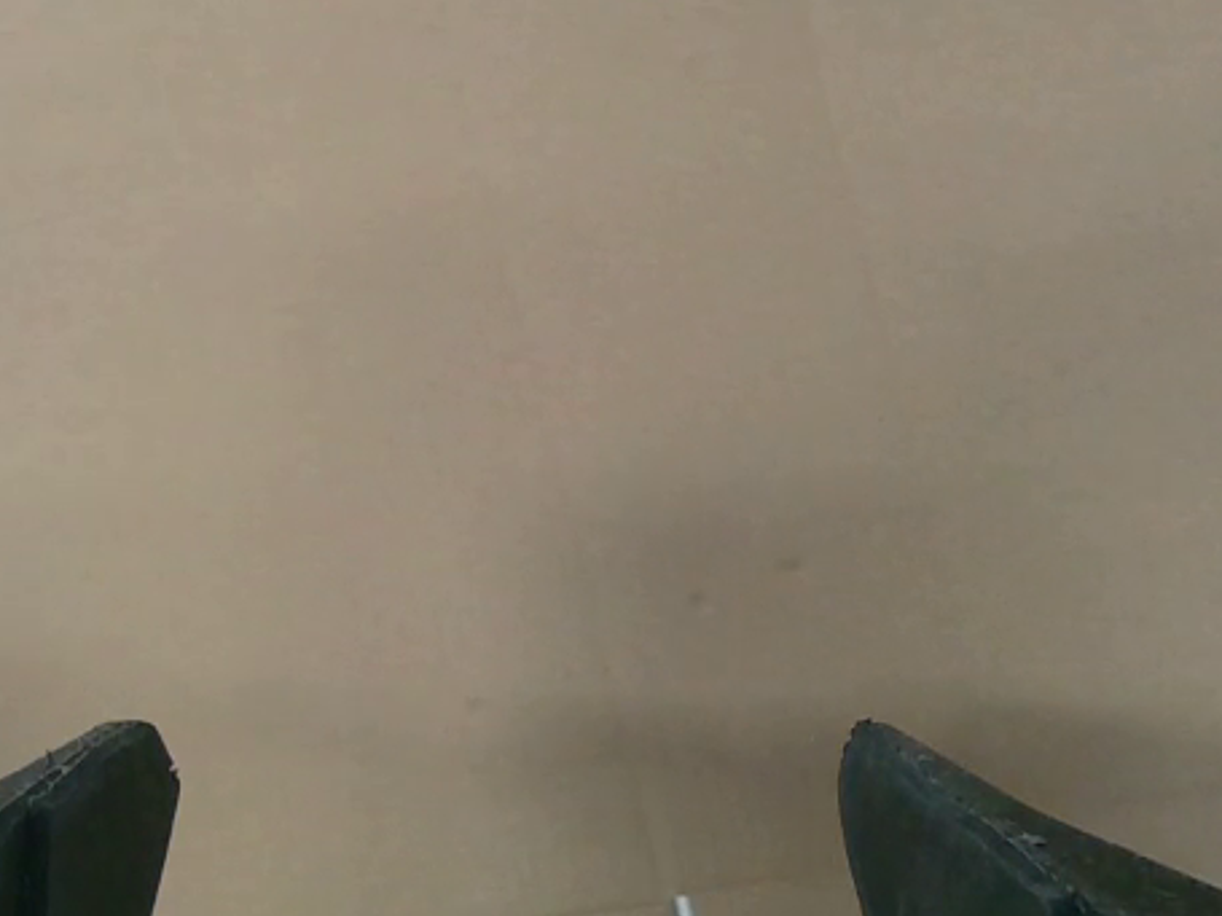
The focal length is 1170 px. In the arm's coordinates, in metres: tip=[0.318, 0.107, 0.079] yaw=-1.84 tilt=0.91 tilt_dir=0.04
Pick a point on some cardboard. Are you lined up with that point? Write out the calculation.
Cardboard: pixel (498, 377)
Where the gripper would land if lowered vertically: (649, 697)
Gap right in the image ≈ -0.028 m
Gap up in the image ≈ 0.059 m
Image right, in the arm's axes = (cos(yaw), sin(yaw)) = (cos(-1.84), sin(-1.84)) = (-0.266, -0.964)
Image up, in the arm's axes = (-sin(yaw), cos(yaw)) = (0.964, -0.266)
Move = gap right × image right + gap up × image up = -0.028 × (-0.266, -0.964) + 0.059 × (0.964, -0.266) = (0.064, 0.011) m
New position = tip + move = (0.318, 0.107) + (0.064, 0.011) = (0.382, 0.118) m
Length of the move = √(0.064² + 0.011²) = 0.065 m
Lined up (within 0.02 m)? 0.065 ≥ 0.02, so no
